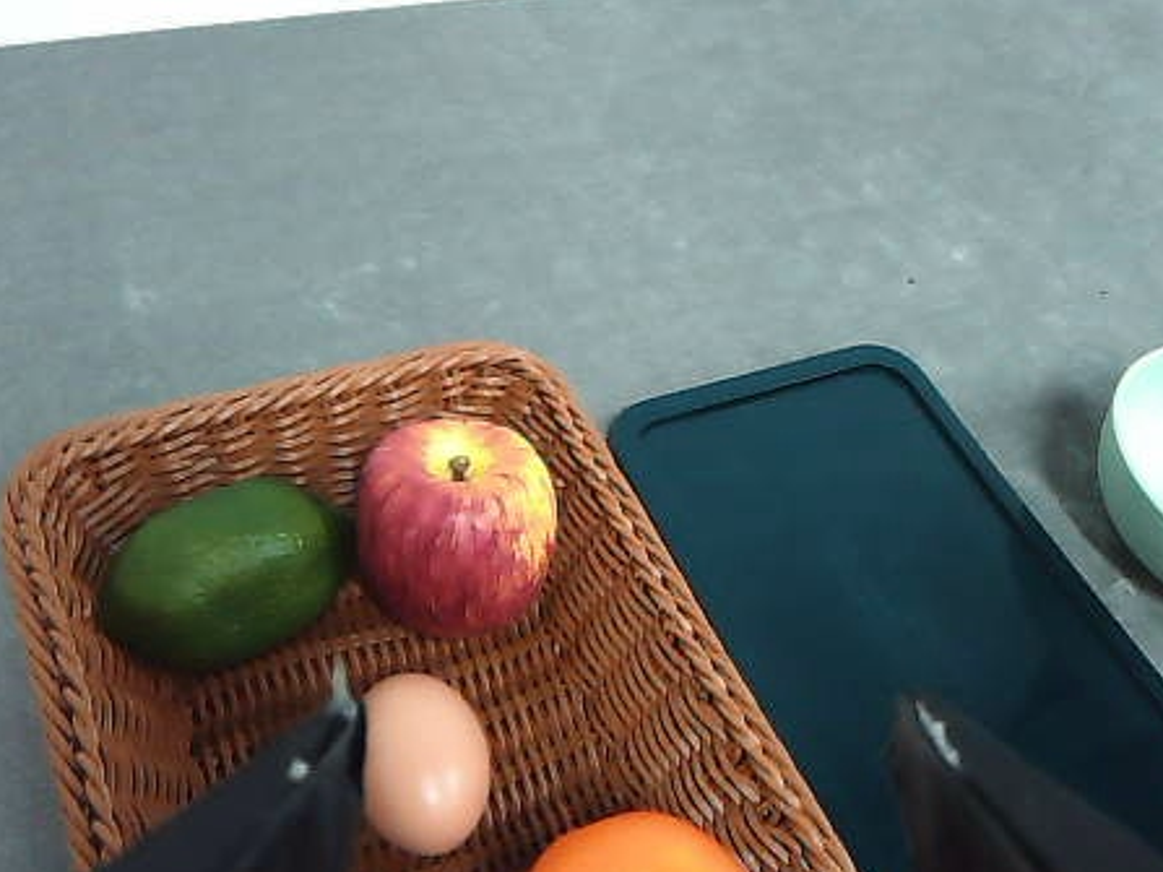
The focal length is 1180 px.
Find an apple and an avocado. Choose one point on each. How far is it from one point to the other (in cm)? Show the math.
Apple: at (459, 524), depth ≈ 38.8 cm
Avocado: at (227, 571), depth ≈ 38.3 cm
Offset in the image plane ≈ 7.5 cm
Depth offset = 38.8 - 38.3 = 0.5 cm
Straight-line distance = √(offset in the image plane² + depth offset²) = √(7.5² + 0.5²) = 7.5 cm
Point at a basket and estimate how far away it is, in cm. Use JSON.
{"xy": [636, 688], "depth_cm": 41.0}
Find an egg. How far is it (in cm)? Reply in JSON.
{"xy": [425, 763], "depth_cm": 36.5}
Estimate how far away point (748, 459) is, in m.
0.527
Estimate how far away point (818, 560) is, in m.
0.496
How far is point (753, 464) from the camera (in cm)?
52.5
